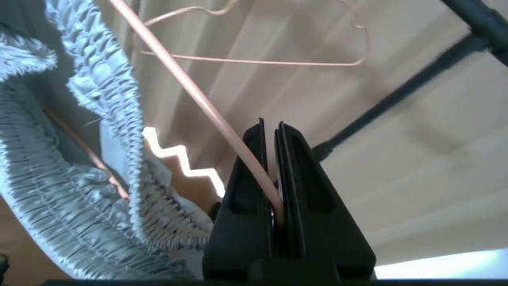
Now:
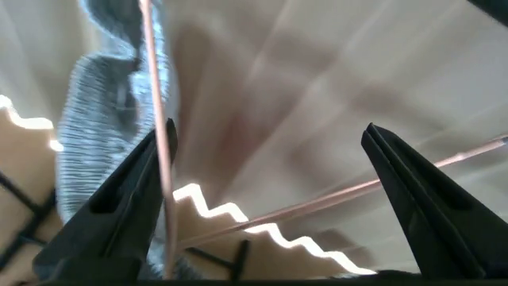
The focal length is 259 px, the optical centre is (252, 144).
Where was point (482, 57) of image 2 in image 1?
out of view
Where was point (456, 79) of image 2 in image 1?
[369, 16]
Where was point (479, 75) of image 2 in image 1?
[383, 13]
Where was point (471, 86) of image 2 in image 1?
[380, 23]
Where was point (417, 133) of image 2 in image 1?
[349, 69]
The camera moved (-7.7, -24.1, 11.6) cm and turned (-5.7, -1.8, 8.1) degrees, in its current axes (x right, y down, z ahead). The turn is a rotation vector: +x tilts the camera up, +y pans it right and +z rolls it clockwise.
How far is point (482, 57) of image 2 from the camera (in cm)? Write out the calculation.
Same point in image 1: out of view, so can't triangulate
Estimated depth ≈ 31.8 cm
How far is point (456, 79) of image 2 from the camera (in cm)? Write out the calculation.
Same point in image 1: (369, 16)
Lens distortion: small
Corrected for the turn = (369, 16) rotated by (5.7, 1.8, -8.1) degrees = (364, -37)
Parallax in y = -37 - 79 = -116 px
Pixels from centre = -37 - 144 = -181 px
Depth = (focal length · move down - pixels from centre · move ahead) / parallax = (259 · (-24.1) - (-181) · 11.6) / (-116) = (-6241.9 - (-2099.6)) / (-116) = -4142.3 / (-116) = 35.7 cm
